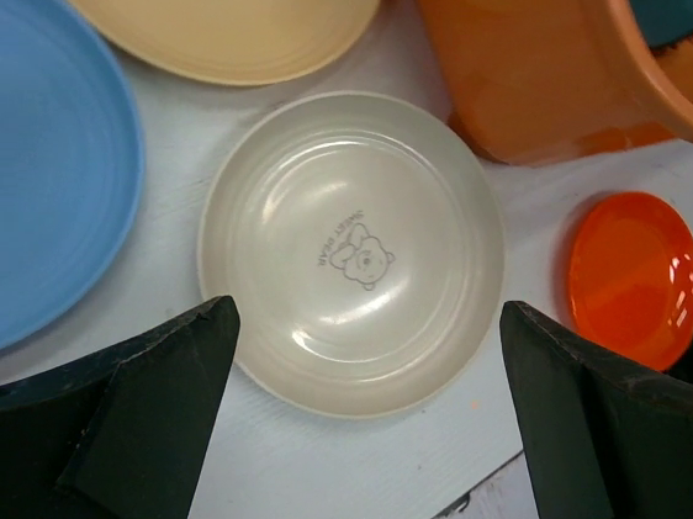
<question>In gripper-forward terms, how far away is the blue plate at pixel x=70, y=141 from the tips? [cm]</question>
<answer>12.2 cm from the fingertips.</answer>
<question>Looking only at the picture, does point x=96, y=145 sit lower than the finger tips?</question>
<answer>No.</answer>
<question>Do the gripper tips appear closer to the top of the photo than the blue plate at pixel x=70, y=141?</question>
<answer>No.</answer>
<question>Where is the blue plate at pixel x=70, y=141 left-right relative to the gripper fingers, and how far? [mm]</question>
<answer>About 159 mm to the left.</answer>
